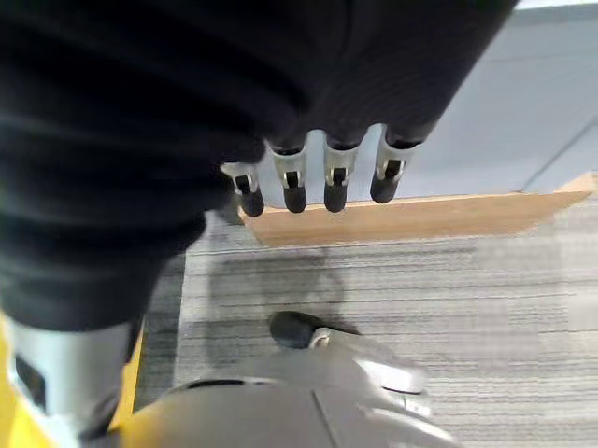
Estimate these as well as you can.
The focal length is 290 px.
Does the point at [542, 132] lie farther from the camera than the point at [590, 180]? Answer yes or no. no
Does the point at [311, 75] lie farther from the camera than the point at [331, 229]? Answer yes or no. no
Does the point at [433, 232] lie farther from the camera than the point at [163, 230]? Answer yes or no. yes
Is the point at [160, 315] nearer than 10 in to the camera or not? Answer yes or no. no
